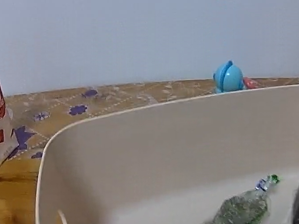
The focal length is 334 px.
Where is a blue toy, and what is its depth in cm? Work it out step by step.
Location: (228, 77)
Endpoints: (213, 78), (242, 74)
Apparent span = √((242 - 213)² + (78 - 74)²) = 29 px
Actual span ≈ 4.7 cm
Distance from the camera = focal length · actual span / apparent span = 334 · 4.7 / 29 = 54.1 cm
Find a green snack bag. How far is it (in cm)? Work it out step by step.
Location: (235, 215)
Endpoints: (230, 197), (259, 223)
Apparent span = √((259 - 230)² + (223 - 197)²) = 39 px
Actual span ≈ 3.9 cm
Distance from the camera = focal length · actual span / apparent span = 334 · 3.9 / 39 = 33.4 cm
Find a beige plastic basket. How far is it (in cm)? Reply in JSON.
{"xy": [273, 110], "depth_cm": 33.7}
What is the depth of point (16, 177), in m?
0.398
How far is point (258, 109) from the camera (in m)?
0.331
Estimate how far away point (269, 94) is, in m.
0.326
